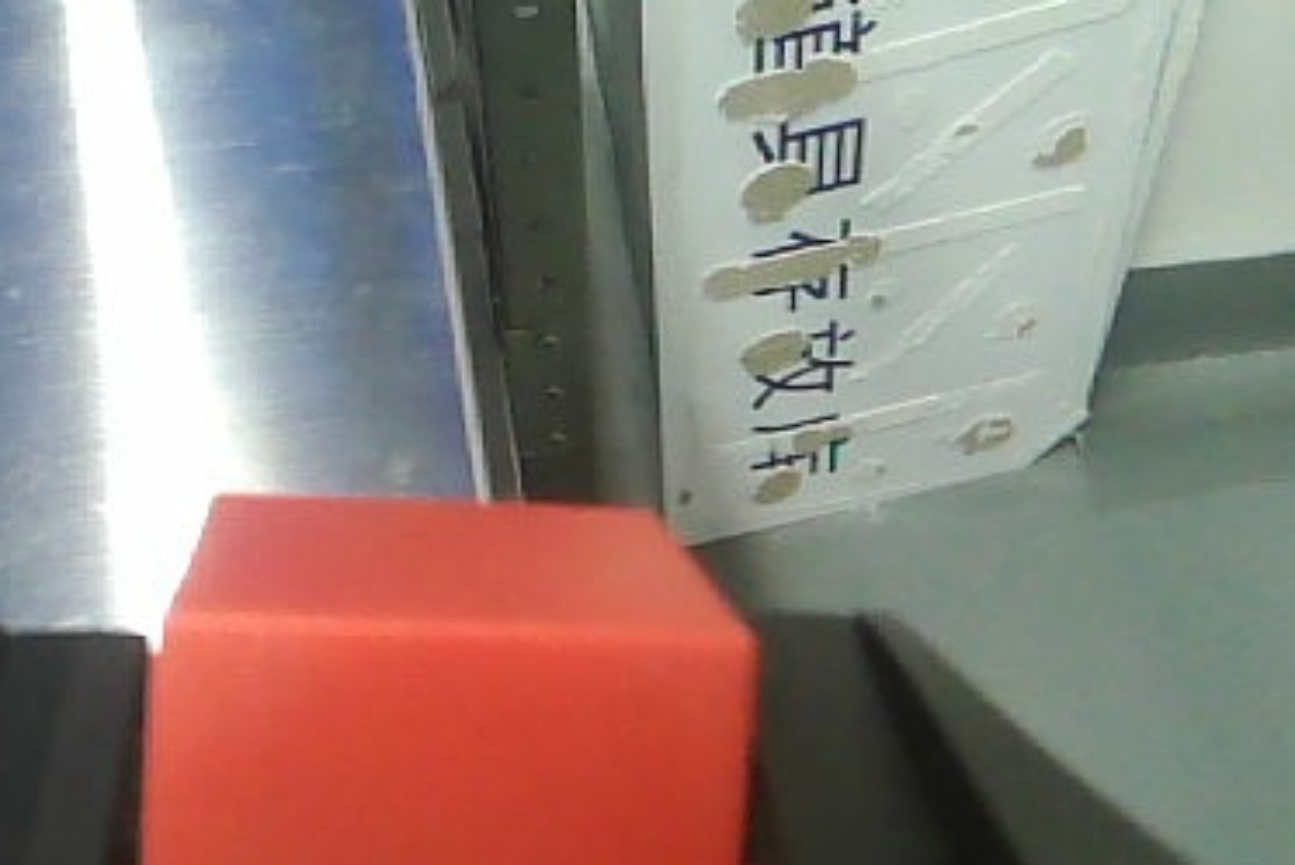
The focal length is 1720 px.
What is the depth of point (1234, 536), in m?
1.135
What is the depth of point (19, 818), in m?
0.091
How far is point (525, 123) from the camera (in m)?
0.857
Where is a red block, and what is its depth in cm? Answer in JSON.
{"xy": [446, 772], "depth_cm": 9.0}
